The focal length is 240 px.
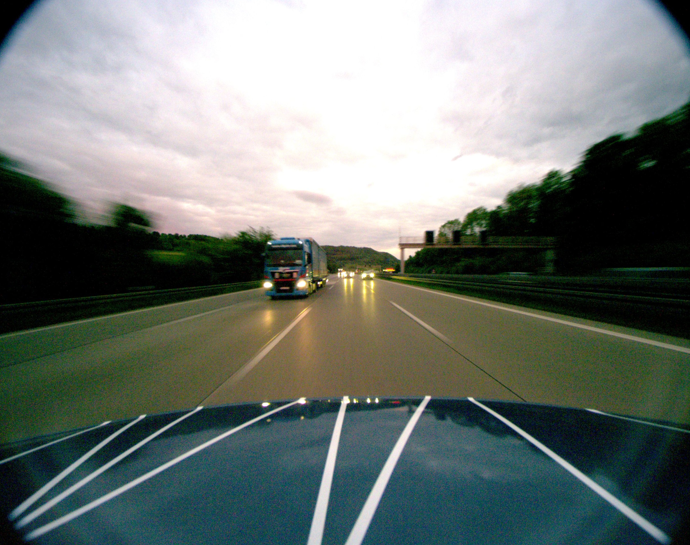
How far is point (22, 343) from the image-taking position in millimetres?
6317

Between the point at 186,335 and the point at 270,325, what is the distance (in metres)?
2.25

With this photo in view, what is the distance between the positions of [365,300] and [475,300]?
18.4ft

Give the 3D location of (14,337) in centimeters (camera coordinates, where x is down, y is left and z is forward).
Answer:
(190, 963, 710)

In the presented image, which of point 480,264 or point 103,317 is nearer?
point 103,317

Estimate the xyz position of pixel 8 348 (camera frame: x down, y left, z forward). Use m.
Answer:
(1.86, 8.23, 5.96)

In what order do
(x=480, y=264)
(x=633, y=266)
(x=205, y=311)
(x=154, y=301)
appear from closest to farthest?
(x=205, y=311), (x=154, y=301), (x=633, y=266), (x=480, y=264)

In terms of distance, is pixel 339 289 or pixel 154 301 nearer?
pixel 154 301

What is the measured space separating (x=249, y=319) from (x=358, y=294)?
8945mm

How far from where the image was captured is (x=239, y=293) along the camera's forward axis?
2084 cm

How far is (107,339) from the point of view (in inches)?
256

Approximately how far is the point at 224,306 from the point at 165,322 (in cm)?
371

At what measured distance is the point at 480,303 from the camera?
439 inches

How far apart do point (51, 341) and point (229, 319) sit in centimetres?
435

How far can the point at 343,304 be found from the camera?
12051mm

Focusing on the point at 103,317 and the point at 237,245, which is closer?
the point at 103,317

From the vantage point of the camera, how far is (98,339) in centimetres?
653

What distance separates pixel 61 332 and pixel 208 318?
12.9ft

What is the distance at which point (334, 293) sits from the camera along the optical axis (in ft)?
59.4

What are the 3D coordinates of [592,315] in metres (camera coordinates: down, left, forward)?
(1.34, -7.58, 7.40)

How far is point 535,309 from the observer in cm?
901

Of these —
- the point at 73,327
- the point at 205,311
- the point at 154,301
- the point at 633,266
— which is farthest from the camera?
the point at 633,266

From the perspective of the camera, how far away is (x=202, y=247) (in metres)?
27.1
